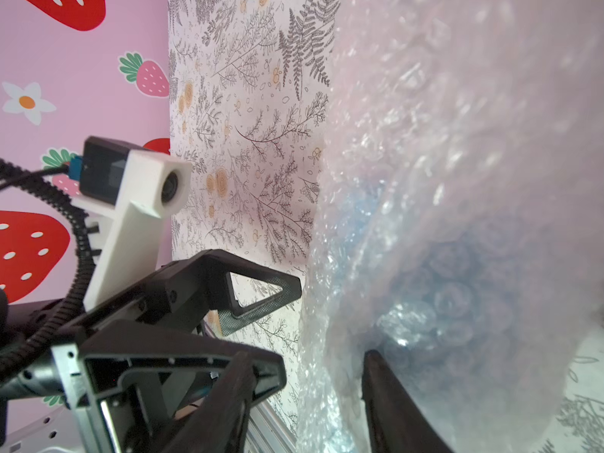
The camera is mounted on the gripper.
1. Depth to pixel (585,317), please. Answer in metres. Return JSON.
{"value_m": 0.108}
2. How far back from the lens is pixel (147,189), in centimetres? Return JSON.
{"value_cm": 12.0}
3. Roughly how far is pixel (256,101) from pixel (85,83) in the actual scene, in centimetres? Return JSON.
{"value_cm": 43.4}
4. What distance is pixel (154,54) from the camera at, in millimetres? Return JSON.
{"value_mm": 552}
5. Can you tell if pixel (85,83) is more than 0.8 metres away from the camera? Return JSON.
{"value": false}
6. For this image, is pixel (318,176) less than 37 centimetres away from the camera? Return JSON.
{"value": true}
